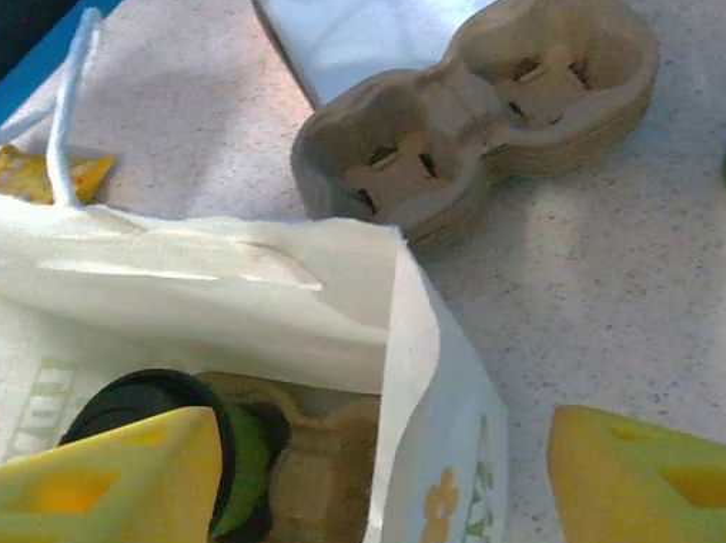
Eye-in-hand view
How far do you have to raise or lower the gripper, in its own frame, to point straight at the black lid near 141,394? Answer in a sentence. The up/down move of the end effector in its own frame that lines it up with the black lid near 141,394 is 10.3 cm down.
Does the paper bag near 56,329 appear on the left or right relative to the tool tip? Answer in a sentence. To grasp the paper bag near 56,329, the jaws have to slide left.
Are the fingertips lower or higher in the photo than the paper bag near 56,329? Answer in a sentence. The fingertips are lower in the photo.
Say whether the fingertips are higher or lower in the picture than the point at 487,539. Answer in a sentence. The fingertips are higher in the picture.
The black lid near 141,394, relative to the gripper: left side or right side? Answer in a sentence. Aligning the TCP with the black lid near 141,394 requires a shift to the left.
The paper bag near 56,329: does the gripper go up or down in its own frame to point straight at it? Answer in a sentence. To aim directly at the paper bag near 56,329, the end effector must shift, in its own frame, down.
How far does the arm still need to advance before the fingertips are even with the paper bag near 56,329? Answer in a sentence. For the fingertips to be even with the paper bag near 56,329, the arm must advance 13.9 cm.
